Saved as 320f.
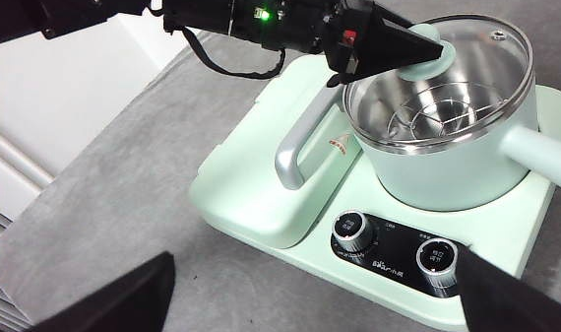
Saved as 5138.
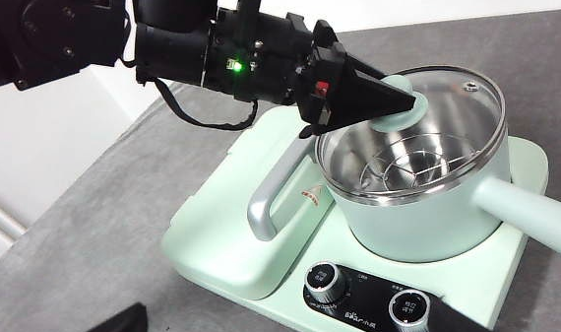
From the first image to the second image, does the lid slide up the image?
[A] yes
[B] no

[B] no

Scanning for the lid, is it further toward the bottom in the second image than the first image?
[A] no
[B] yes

[B] yes

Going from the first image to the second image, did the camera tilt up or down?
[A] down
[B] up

[B] up

